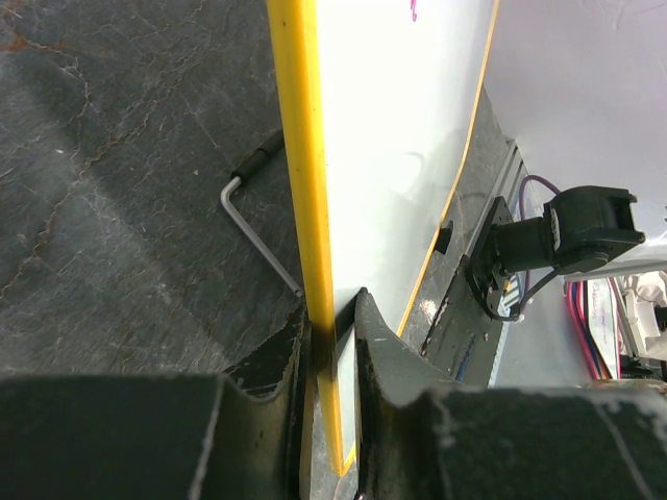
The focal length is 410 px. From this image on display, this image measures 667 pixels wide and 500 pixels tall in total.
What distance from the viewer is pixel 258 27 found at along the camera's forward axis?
27.9cm

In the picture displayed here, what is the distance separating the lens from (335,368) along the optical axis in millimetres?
135

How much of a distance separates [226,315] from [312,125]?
0.530ft

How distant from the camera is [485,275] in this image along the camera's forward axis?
47.2 cm

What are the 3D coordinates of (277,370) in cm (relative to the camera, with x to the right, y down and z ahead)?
(-1.3, 2.5, 8.5)

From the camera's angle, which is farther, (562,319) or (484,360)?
(562,319)

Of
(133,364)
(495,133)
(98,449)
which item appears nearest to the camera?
(98,449)

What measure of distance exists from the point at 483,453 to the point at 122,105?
215 mm

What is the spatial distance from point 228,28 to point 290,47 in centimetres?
23.0

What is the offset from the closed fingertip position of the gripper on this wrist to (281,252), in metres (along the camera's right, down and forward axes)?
(-0.034, -0.018, 0.104)

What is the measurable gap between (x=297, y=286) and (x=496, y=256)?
0.329m

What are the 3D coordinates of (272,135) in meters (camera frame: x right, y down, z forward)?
(-0.044, -0.075, 0.267)

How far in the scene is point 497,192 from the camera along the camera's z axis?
60.1 centimetres

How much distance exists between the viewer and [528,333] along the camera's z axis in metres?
0.562

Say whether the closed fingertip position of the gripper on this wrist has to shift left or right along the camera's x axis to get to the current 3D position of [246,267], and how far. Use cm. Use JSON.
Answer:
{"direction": "left", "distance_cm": 5.0}

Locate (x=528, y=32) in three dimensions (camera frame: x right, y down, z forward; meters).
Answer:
(0.297, -0.343, 0.635)

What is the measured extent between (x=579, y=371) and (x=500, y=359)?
0.357 m

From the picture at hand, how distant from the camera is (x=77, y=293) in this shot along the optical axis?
0.536 feet

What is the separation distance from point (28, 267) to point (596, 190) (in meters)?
0.482

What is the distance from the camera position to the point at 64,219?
16.5 centimetres

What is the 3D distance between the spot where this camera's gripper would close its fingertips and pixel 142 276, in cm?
9.5

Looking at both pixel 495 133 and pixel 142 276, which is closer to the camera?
pixel 142 276

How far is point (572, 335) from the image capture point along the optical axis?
73.8cm

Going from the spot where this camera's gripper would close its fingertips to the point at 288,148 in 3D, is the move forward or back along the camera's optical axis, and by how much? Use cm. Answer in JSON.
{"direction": "back", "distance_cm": 7.3}

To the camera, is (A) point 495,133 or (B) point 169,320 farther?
(A) point 495,133

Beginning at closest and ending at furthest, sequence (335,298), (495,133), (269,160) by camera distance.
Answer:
1. (335,298)
2. (269,160)
3. (495,133)

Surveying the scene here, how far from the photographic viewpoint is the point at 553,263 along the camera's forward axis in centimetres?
46.4
